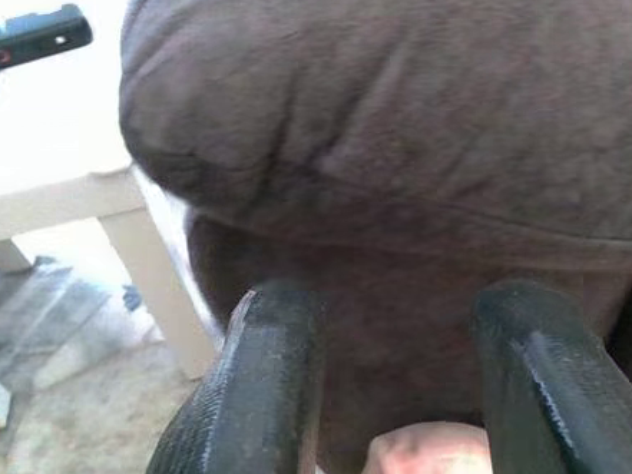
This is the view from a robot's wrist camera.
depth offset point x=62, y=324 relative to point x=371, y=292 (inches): 23.4
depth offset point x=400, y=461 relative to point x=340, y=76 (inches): 5.8
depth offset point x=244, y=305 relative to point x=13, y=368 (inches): -29.3
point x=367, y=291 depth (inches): 11.0
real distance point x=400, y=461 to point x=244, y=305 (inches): 10.3
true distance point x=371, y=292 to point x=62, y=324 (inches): 28.5
